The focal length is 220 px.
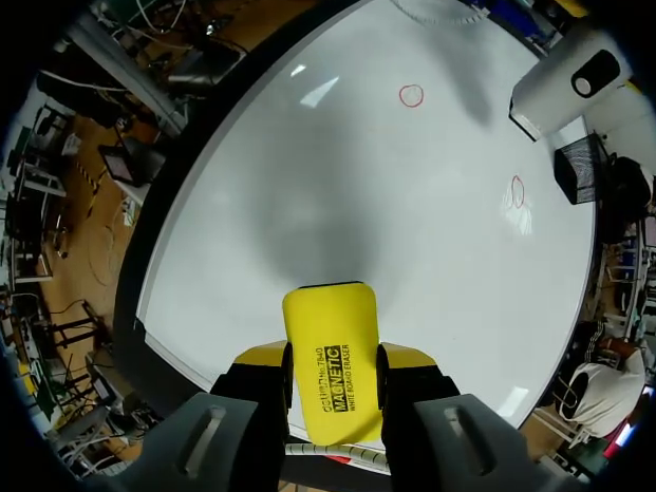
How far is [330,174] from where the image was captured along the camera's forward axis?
183 mm

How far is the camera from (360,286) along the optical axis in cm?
10.3

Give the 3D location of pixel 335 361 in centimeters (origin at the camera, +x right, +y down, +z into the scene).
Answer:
(0.3, 5.5, 9.6)

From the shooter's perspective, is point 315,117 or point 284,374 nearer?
point 284,374

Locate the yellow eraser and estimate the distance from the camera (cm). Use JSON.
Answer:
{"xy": [330, 361], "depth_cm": 9.6}

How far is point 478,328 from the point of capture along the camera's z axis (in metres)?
0.18

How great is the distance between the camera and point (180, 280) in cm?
18.1

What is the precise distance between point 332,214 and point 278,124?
103mm

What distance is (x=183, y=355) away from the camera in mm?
178

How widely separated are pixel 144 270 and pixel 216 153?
0.487 feet

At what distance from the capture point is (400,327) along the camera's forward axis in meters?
0.18

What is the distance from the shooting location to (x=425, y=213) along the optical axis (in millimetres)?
182

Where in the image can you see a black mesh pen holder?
(583, 165)

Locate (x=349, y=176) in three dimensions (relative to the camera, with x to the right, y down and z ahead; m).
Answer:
(0.018, -0.059, 0.183)

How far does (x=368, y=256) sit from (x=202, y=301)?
156mm

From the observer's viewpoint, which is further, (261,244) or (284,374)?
(261,244)

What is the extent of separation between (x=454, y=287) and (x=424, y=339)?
0.183ft

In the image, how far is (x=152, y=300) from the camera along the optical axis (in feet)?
0.59

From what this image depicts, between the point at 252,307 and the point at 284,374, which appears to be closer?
the point at 284,374
